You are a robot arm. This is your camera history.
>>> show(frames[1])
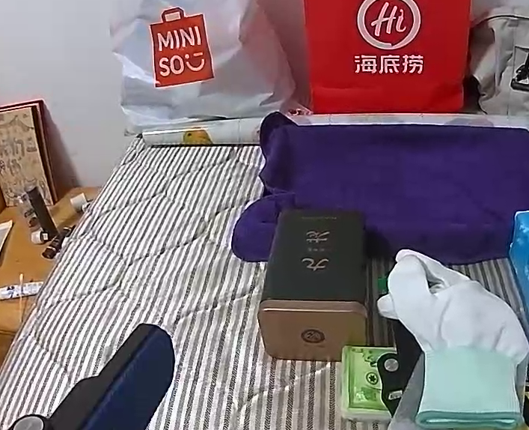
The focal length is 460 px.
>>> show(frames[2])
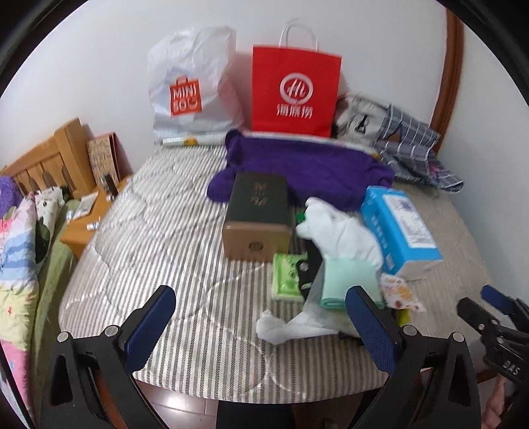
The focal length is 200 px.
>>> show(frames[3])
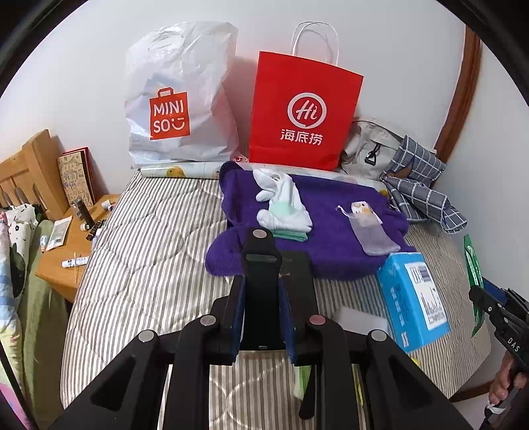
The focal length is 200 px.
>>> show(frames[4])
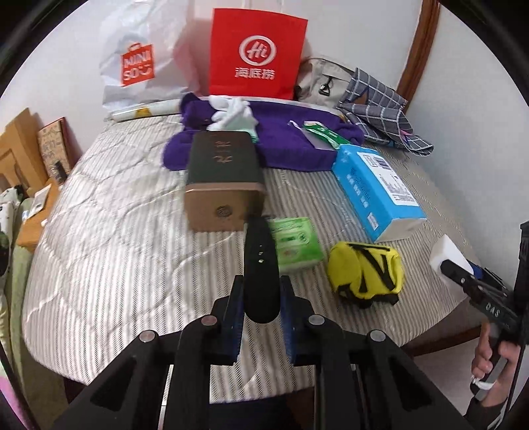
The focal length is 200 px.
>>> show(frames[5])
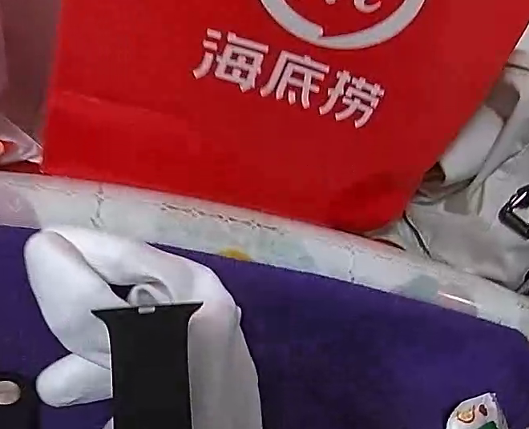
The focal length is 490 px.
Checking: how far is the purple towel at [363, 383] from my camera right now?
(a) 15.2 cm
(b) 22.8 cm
(b)
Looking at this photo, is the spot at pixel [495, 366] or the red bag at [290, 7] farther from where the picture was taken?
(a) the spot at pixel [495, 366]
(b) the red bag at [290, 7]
(a)
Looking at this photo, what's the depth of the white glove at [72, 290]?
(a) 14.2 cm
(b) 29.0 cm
(a)
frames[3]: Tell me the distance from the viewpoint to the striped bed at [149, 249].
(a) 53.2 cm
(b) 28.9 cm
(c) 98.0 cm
(b)
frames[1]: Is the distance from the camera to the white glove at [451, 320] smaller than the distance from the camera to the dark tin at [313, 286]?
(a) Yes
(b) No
(a)
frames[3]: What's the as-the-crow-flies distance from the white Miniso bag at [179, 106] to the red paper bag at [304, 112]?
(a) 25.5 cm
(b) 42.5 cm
(a)
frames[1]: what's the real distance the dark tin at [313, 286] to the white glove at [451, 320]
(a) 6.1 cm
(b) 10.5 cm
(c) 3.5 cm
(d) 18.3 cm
(b)
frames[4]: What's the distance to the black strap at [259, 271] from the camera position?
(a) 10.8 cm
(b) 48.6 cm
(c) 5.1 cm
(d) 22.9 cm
(a)
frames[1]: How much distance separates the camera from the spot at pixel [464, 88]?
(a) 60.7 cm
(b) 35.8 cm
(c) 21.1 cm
(a)
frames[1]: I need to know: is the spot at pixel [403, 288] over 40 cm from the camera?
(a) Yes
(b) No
(b)
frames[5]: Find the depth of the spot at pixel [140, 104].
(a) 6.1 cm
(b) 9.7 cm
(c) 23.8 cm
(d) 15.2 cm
(c)
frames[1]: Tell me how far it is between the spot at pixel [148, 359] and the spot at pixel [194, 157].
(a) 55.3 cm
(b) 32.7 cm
(a)
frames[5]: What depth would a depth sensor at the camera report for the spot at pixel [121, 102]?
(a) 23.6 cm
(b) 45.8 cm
(a)
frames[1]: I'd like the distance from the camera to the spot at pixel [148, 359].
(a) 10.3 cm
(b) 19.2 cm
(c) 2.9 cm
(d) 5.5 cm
(a)
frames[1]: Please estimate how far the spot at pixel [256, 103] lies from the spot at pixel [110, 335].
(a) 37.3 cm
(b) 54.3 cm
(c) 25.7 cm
(a)
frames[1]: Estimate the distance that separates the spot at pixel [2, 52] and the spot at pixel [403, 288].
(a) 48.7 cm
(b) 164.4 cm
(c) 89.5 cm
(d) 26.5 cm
(c)
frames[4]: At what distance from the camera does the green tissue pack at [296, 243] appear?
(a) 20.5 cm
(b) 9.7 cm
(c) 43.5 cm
(a)
